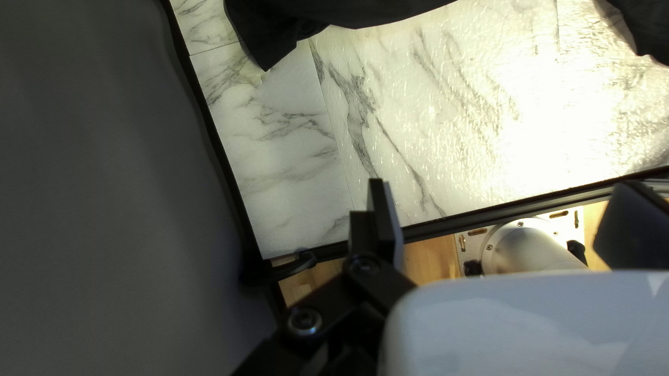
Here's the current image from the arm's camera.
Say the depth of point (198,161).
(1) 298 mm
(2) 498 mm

2

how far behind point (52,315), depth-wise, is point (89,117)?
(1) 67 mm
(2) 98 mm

1

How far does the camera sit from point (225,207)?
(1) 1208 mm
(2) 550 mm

2

